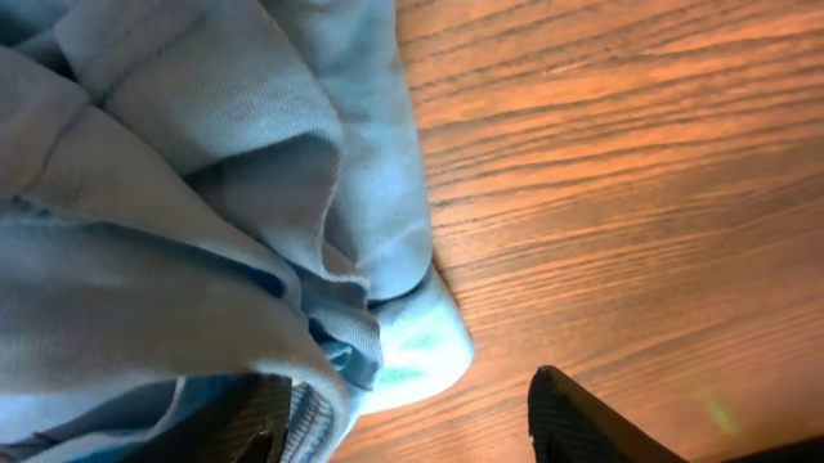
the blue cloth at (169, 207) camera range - 74 mm
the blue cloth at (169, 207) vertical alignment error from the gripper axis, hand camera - 44 mm up
